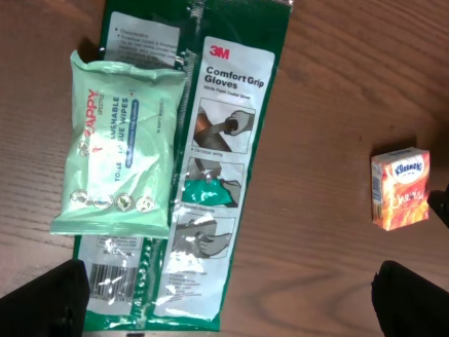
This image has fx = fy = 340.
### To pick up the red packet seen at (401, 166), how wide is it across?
5.8 centimetres.

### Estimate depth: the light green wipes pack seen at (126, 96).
22.4 centimetres.

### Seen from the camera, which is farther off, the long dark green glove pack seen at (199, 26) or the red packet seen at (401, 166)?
The red packet.

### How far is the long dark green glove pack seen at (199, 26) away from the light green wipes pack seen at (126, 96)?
7.8 centimetres.

